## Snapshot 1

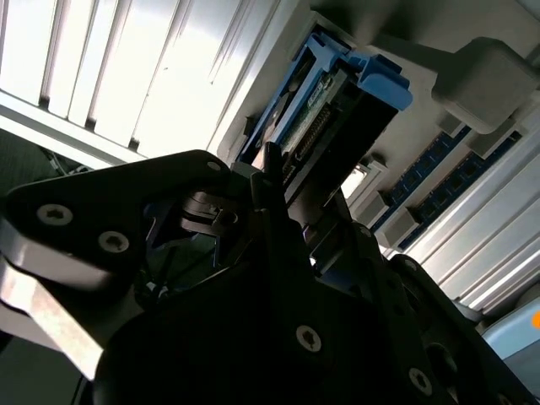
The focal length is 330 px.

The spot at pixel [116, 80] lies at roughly 27.2cm from the camera.
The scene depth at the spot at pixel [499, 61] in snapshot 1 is 12.4cm.
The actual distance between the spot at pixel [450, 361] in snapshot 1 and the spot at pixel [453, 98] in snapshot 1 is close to 9.7cm.
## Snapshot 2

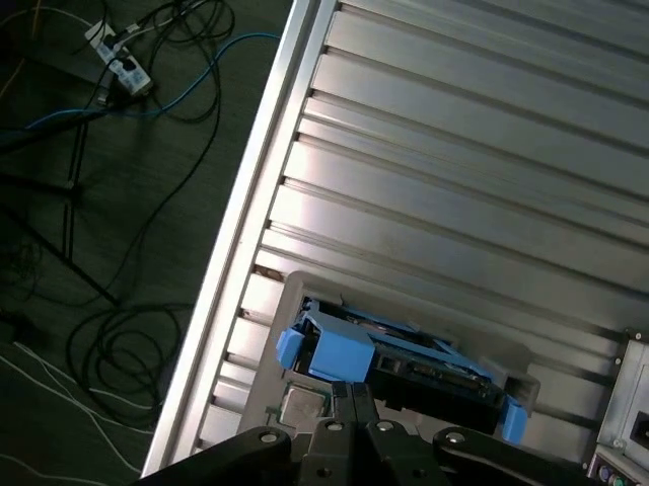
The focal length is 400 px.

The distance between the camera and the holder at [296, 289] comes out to 33.6cm.
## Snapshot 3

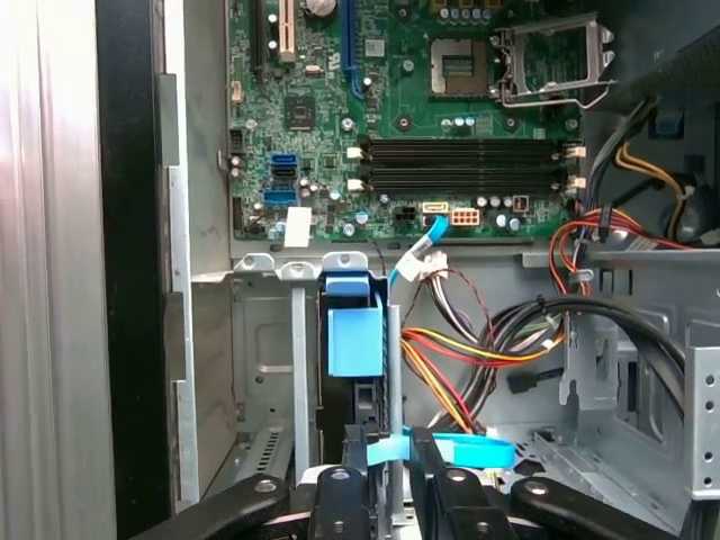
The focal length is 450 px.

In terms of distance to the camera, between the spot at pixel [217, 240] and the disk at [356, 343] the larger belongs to the spot at pixel [217, 240].
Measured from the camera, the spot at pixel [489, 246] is 32.6cm away.
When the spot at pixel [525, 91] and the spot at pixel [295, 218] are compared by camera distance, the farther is the spot at pixel [525, 91].
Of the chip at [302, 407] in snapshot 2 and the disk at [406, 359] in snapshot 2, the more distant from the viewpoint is the chip.
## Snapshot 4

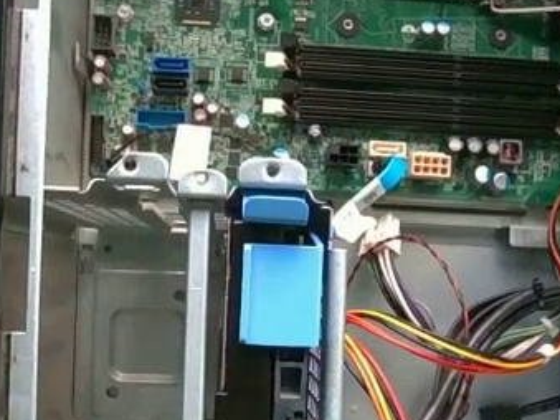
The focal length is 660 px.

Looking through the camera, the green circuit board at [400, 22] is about 32.5cm away.
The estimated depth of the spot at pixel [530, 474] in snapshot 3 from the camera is 28.1cm.
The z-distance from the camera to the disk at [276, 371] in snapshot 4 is 17.0cm.
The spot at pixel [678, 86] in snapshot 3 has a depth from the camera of 27.9cm.
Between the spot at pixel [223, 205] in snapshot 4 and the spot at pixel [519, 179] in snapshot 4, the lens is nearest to the spot at pixel [223, 205] in snapshot 4.
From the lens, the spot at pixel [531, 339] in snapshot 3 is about 29.7cm away.
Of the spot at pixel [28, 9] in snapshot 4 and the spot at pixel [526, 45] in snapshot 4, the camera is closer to the spot at pixel [28, 9] in snapshot 4.
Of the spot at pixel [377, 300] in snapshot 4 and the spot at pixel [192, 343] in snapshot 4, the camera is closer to the spot at pixel [192, 343] in snapshot 4.
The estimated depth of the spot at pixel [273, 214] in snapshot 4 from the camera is 16.6cm.
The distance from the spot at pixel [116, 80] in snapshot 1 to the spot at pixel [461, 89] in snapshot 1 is 25.2cm.
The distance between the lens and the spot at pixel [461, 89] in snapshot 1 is 12.9cm.
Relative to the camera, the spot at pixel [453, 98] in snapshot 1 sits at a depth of 13.1cm.
